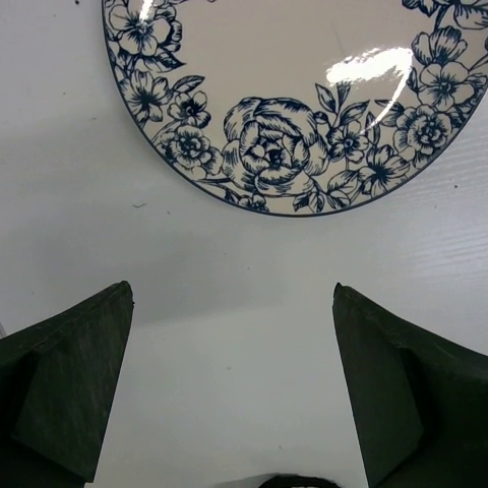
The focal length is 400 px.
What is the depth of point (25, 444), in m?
0.079
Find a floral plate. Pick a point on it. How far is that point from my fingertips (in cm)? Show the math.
Where the fingertips would meet: pixel (231, 294), depth ≈ 14.9 cm
Floral plate: pixel (292, 107), depth ≈ 24.1 cm
Ahead = object depth - fingertip depth = 24.1 - 14.9 = 9.2 cm
Right of the fingertips ≈ 3.2 cm
Down from the fingertips ≈ -10.2 cm
Straight-line distance = √(ahead² + right² + down²) = √(9.2² + 3.2² + (-10.2)²) = 14.1 cm
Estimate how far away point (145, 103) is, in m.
0.233
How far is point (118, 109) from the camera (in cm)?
25.3
